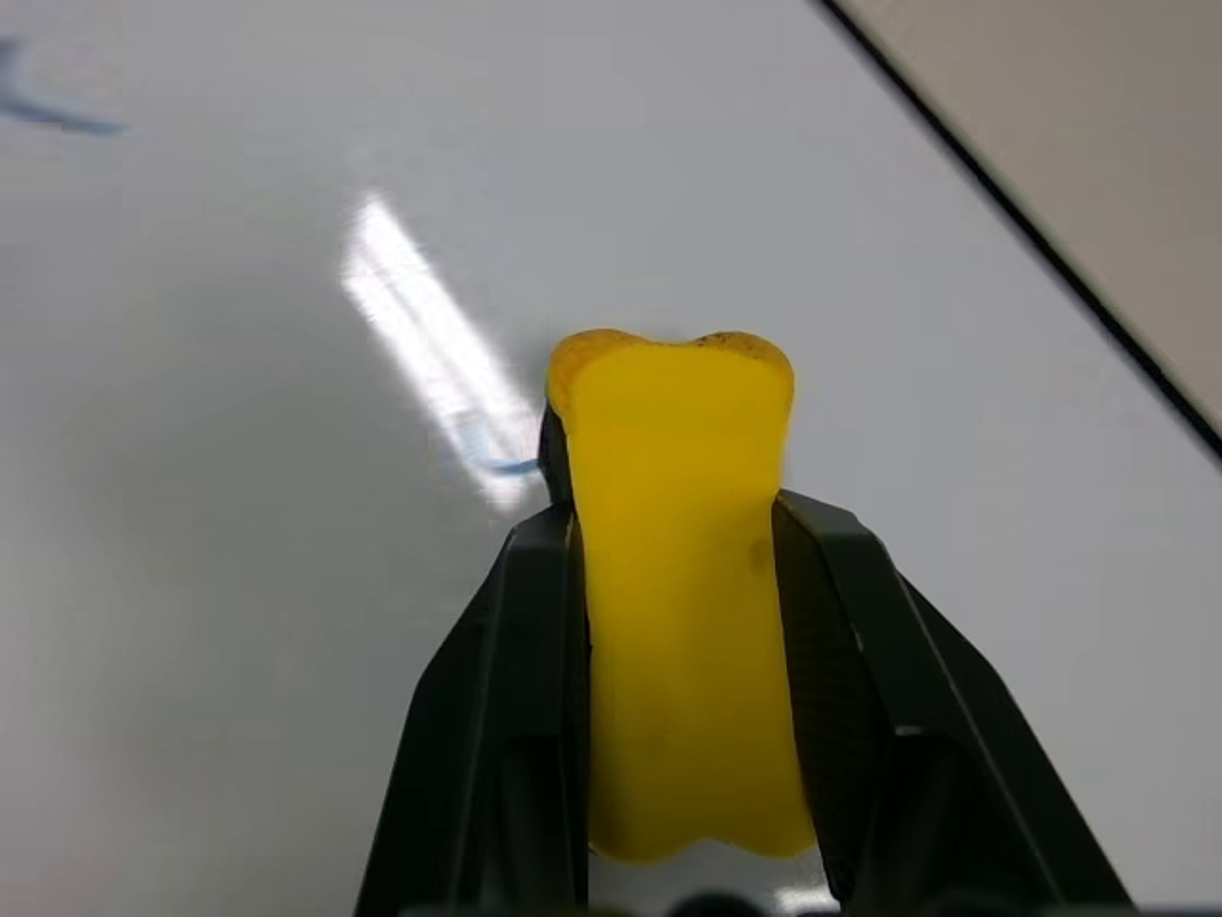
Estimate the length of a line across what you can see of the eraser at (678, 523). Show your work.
Actual span ≈ 5.9 cm
Edge pixels: (670, 343), (693, 843)
Span in the image = √((693 - 670)² + (843 - 343)²) = 501 px
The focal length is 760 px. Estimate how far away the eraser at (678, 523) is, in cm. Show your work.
Depth = focal length · actual span / span in the image = 760 · 5.9 / 501 = 9.0 cm
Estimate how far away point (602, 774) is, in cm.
8.2
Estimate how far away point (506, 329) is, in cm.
12.2
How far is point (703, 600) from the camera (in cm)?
9.0
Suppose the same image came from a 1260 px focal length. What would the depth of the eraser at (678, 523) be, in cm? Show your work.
Depth = focal length · actual span / span in the image = 1260 · 5.9 / 501 = 14.8 cm
